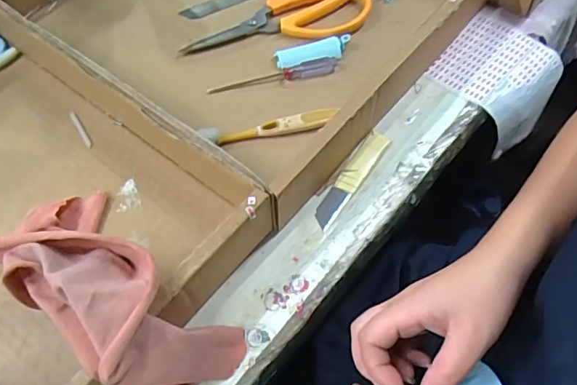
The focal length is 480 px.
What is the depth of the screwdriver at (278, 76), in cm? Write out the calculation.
Edge pixels: (207, 92), (338, 63)
Actual span across the line of sight ≈ 12.5 cm
Span in the image = √((338 - 207)² + (92 - 63)²) = 134 px
Depth = focal length × actual span / span in the image = 480 × 12.5 / 134 = 44.8 cm
